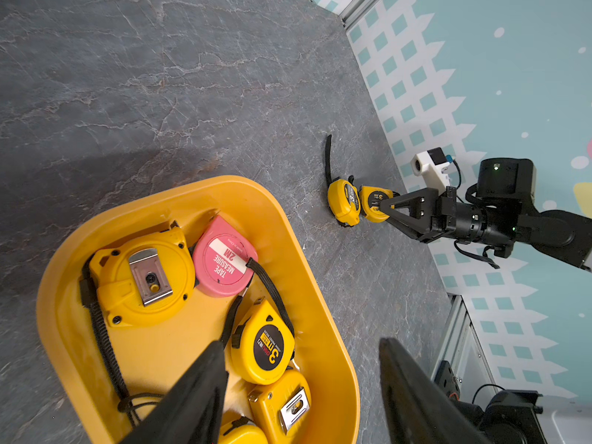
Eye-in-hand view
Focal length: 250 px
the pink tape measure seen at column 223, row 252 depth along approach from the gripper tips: 4.8 in
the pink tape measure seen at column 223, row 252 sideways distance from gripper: 2.7 in to the left
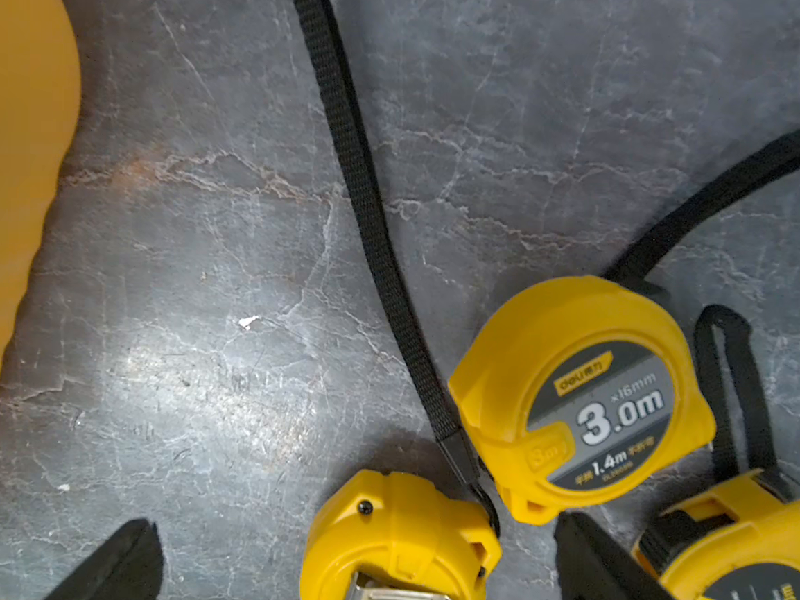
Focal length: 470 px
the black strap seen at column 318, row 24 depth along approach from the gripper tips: 3.0 in
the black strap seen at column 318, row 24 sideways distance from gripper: 0.4 in to the left
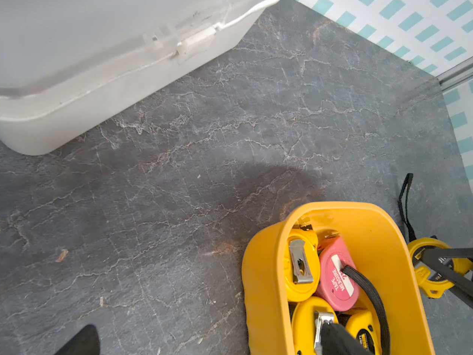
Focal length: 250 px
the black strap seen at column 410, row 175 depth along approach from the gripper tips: 12.1 in
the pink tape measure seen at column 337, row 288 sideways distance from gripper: 4.9 in to the right
